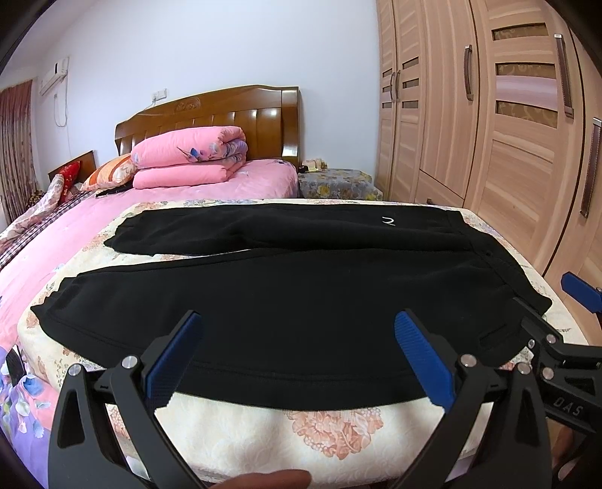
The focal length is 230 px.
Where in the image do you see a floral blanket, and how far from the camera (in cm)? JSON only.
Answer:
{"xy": [263, 433], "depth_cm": 14.7}

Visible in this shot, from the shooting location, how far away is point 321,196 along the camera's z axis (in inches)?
57.19

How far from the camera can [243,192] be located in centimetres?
99.2

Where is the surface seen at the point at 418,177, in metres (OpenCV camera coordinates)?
(0.577, -0.337, 0.967)

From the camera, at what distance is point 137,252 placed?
15.30 inches

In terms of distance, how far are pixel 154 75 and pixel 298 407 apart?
2389 millimetres

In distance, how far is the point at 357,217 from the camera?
46.2cm

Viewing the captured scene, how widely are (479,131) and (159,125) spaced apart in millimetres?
2097

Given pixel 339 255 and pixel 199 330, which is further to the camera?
pixel 339 255

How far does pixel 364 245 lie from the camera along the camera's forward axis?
0.37 m

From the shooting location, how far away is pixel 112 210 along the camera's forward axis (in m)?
0.89

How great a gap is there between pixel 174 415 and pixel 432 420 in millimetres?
240

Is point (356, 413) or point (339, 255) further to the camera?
point (339, 255)

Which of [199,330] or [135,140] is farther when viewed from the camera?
[135,140]

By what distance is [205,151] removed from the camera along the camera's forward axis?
1056 millimetres

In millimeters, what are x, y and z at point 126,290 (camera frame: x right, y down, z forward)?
(-265, 66, 281)

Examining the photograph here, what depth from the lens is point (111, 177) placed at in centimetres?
110.4

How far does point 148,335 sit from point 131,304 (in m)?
0.07
